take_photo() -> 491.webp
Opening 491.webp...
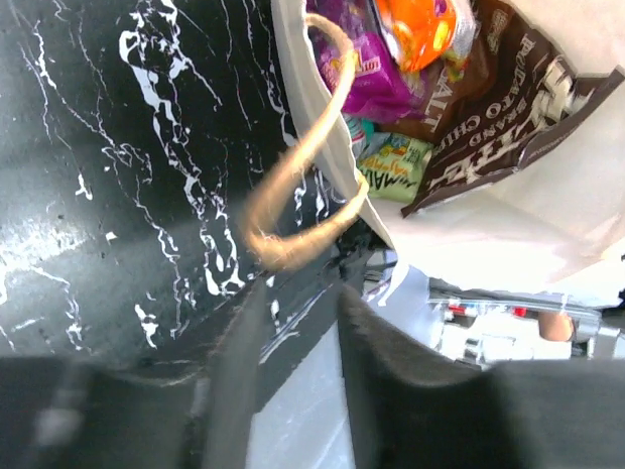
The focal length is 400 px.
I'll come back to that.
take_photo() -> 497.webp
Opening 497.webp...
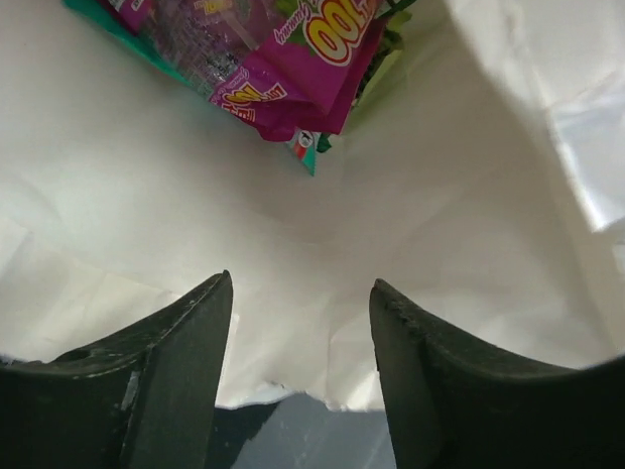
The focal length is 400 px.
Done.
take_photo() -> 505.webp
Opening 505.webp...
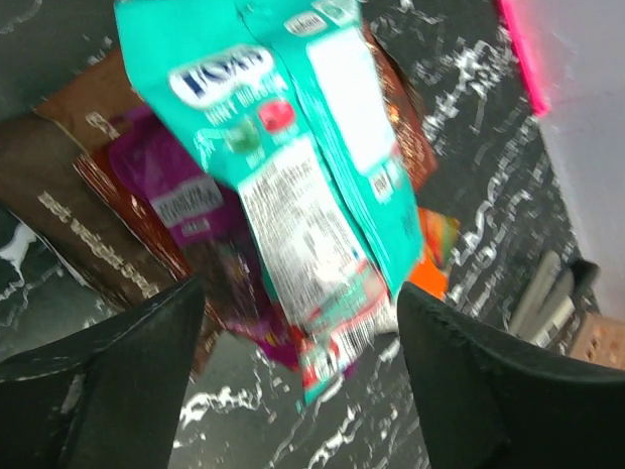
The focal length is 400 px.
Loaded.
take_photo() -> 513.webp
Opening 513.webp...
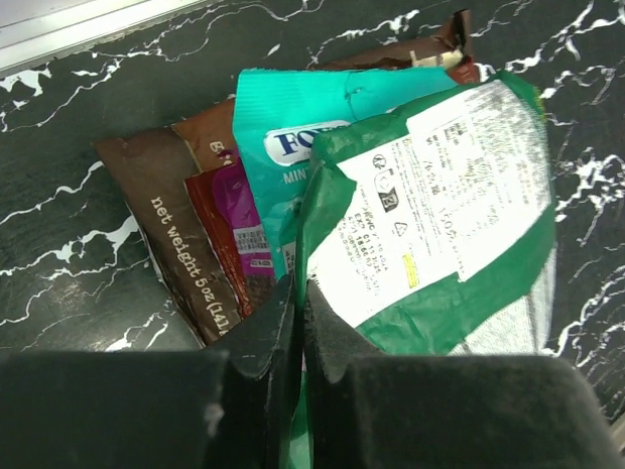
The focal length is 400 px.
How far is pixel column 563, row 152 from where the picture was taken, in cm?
It's about 36.8 cm away.
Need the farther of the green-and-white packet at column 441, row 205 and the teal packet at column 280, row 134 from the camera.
Farther: the green-and-white packet
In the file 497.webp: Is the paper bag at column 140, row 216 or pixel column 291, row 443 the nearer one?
The paper bag at column 140, row 216 is the nearer one.
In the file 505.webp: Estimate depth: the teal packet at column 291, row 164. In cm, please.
I'd say 15.0 cm.
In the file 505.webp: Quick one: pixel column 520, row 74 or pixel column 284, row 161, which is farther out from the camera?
I'd go with pixel column 520, row 74.
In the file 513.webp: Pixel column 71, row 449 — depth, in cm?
It's 2.8 cm away.
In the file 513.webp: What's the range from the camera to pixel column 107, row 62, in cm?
About 21.7 cm from the camera.
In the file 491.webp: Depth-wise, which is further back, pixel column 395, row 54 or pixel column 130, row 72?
Pixel column 395, row 54 sits farther back.
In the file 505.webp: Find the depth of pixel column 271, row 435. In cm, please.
Approximately 30.5 cm.
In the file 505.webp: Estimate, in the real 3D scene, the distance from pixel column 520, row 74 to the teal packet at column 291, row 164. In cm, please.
The distance is about 44.2 cm.
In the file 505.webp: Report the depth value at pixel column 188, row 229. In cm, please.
Approximately 17.0 cm.
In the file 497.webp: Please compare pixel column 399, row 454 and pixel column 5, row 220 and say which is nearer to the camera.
pixel column 399, row 454
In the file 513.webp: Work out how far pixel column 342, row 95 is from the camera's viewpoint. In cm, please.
The depth is 15.6 cm.
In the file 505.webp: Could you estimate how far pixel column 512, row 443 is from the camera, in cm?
The depth is 6.8 cm.
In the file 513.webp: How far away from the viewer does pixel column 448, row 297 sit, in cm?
The depth is 17.9 cm.
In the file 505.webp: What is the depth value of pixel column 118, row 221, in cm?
Maybe 19.1 cm.
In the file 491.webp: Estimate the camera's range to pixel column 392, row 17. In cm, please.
The camera is 30.7 cm from pixel column 392, row 17.
